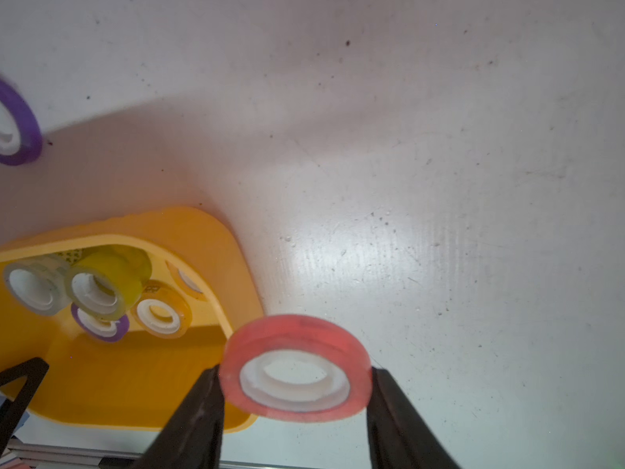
Input: Which one's nearer, the yellow-orange box at (197, 226) or the surface at (45, 412)?
Output: yellow-orange box at (197, 226)
Input: distance camera the surface at (304, 184)
Give it in mm. Leave out the unit.
Output: 172
Input: Report the point-to-point distance between the surface at (45, 412) and the surface at (304, 184). Give it in mm. Leave out the unit.
Output: 315
Input: I want to know how far the surface at (535, 113) is from the camera. Give it in mm. Leave out the unit.
Output: 142
Input: Which is at a greater distance from the camera, the surface at (564, 237) or the surface at (70, 314)?
Output: surface at (70, 314)
Input: Looking at this photo, is the surface at (482, 401) farther from the camera than the surface at (295, 217)?
Output: Yes
Input: How far does the yellow-orange box at (197, 226) sit from the surface at (564, 237)? Give it in mm. Leave out the unit.
Output: 227
